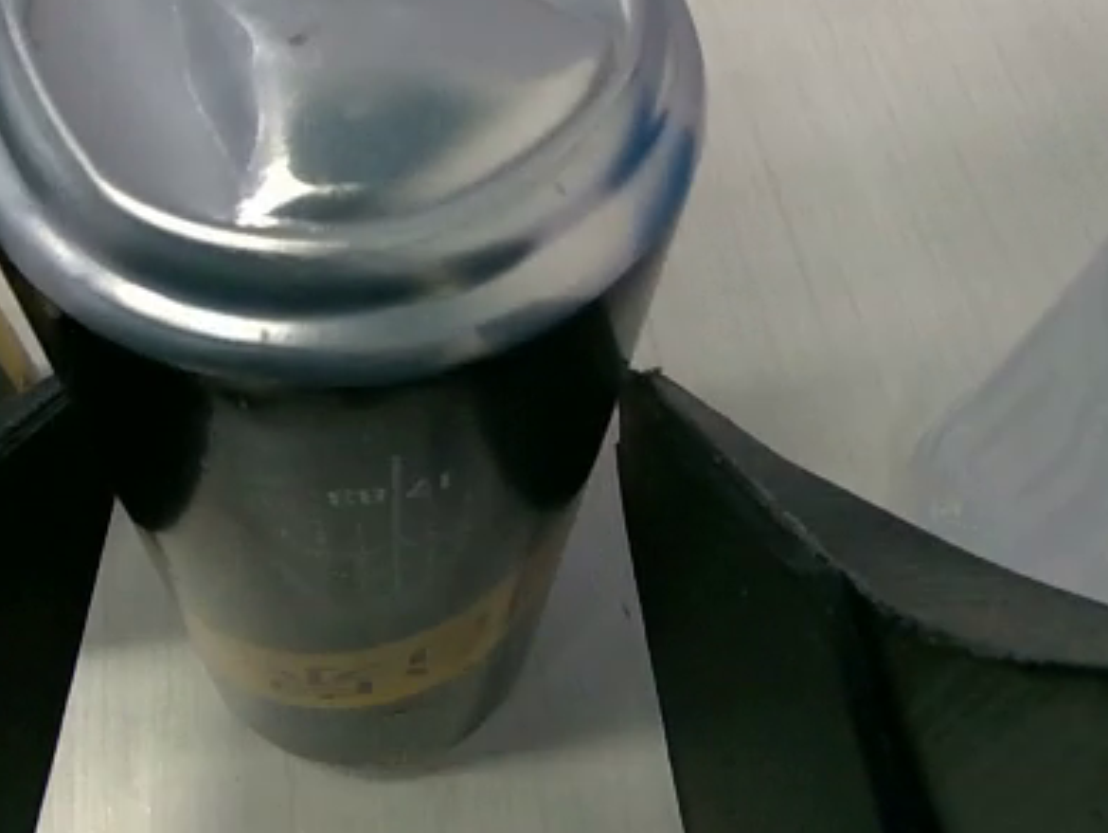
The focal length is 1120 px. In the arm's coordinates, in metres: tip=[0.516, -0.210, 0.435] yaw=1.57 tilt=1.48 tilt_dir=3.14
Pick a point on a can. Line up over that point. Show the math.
Can: pixel (325, 95)
Where the gripper would land: (369, 389)
Offset right in the picture ≈ -0.002 m
Offset up in the picture ≈ -0.002 m
Picture right, in the arm's axes = (cos(yaw), sin(yaw)) = (cos(1.57), sin(1.57)) = (0.001, 1.000)
Picture up, in the arm's axes = (-sin(yaw), cos(yaw)) = (-1.000, 0.001)
Move = offset right × picture right + offset up × picture up = -0.002 × (0.001, 1.000) + (-0.002) × (-1.000, 0.001) = (0.002, -0.002) m
Target = tip + move = (0.516, -0.210) + (0.002, -0.002) = (0.518, -0.212) m
Distance to move = √(0.002² + (-0.002)²) = 0.003 m
Lined up before moving (within 0.02 m)? 0.003 < 0.02, so yes
